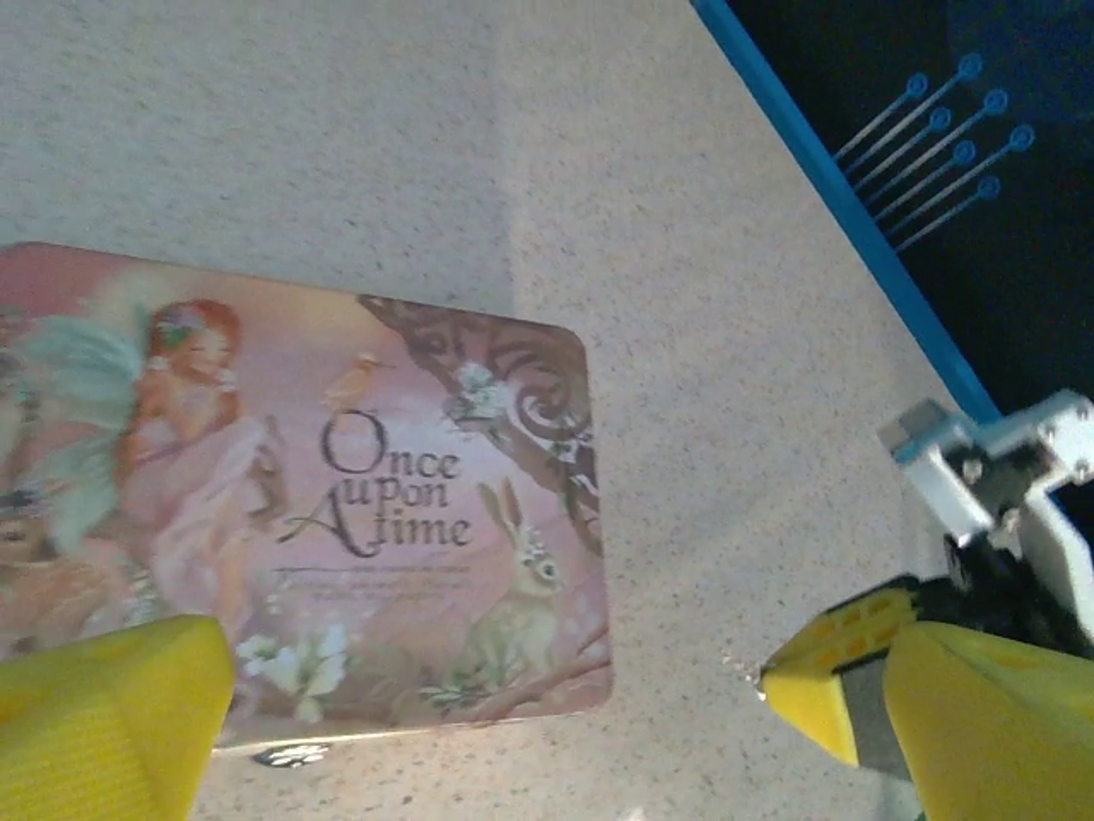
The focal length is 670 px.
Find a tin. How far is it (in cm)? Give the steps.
Pixel: (310, 496)
Edges: (306, 288), (306, 736)
Apparent size = 736 − 288 = 448 px
Real size ≈ 17.4 cm
Depth = focal length × real size ÷ apparent size = 670 × 17.4 ÷ 448 = 26.0 cm
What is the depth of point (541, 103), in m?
0.512
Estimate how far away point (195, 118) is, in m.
0.389
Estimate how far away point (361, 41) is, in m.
0.462
